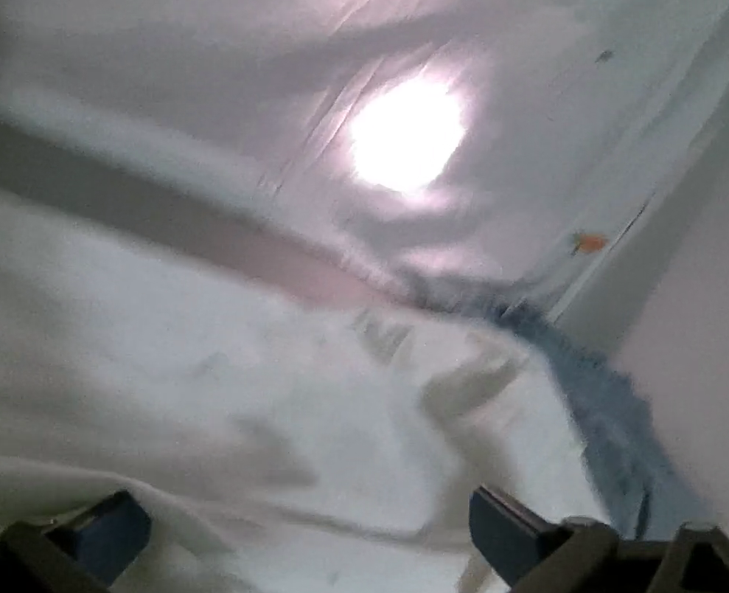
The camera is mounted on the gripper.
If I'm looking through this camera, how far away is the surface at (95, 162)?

0.492 m

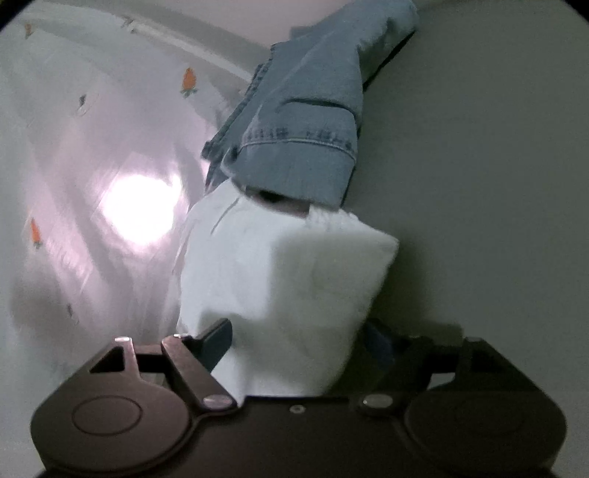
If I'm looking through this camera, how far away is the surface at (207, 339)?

0.109 m

